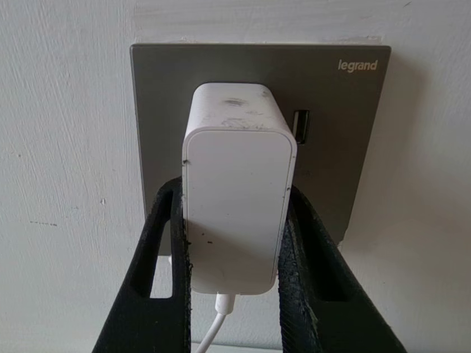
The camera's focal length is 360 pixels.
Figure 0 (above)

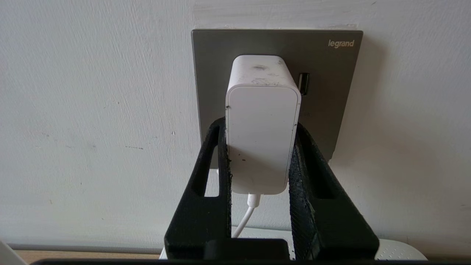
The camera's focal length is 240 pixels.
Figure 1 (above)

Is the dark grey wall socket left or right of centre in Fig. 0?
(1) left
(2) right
2

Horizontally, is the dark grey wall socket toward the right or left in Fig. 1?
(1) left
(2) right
2

